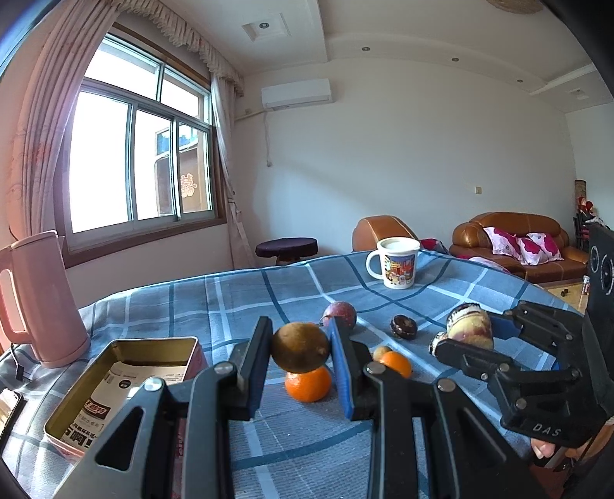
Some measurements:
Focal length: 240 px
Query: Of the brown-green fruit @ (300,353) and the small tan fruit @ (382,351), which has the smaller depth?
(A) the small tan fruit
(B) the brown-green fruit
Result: (B)
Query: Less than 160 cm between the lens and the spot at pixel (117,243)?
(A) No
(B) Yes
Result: (B)
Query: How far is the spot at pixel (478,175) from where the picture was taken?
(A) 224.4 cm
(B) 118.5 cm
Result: (A)
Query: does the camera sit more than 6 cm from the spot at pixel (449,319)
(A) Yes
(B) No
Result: (A)
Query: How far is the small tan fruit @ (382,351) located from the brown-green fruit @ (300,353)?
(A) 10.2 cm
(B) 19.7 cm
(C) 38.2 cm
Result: (B)
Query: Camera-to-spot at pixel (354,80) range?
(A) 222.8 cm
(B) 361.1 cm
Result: (A)
